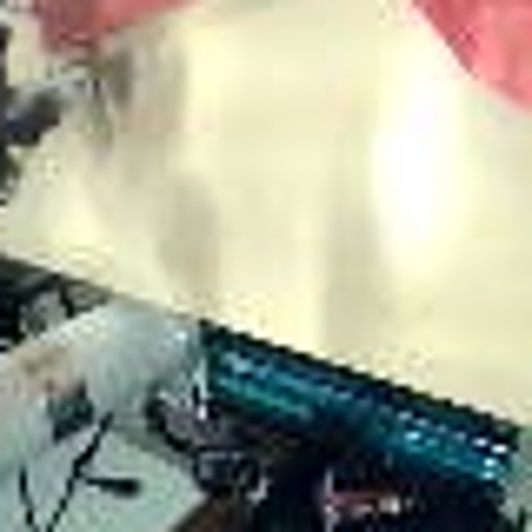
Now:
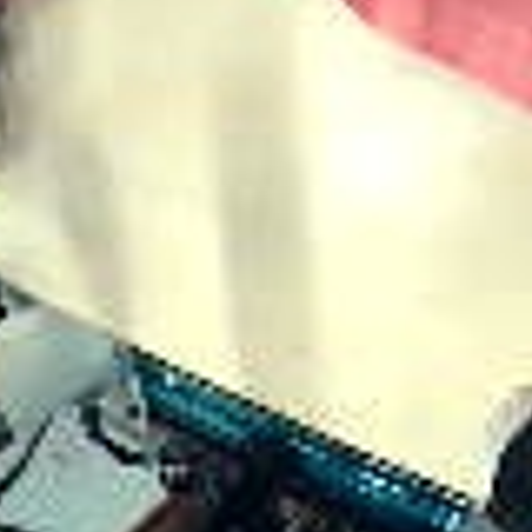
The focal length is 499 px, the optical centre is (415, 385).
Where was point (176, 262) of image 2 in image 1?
[276, 251]
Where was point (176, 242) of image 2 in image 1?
[278, 234]
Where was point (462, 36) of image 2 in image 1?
[530, 83]
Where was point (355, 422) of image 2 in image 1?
[427, 376]
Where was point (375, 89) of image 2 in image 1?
[461, 116]
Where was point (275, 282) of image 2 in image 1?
[369, 262]
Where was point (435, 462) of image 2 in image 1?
[494, 404]
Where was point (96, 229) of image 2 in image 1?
[196, 226]
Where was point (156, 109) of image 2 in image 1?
[271, 126]
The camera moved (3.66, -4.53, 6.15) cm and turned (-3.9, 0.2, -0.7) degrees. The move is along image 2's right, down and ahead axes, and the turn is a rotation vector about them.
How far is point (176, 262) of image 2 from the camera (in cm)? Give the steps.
Same point in image 1: (276, 251)
Lens distortion: too large to triangulate
Depth by eye ≈ 24.9 cm
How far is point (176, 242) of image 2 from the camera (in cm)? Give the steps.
Same point in image 1: (278, 234)
Lens distortion: too large to triangulate
Depth by eye ≈ 24.1 cm
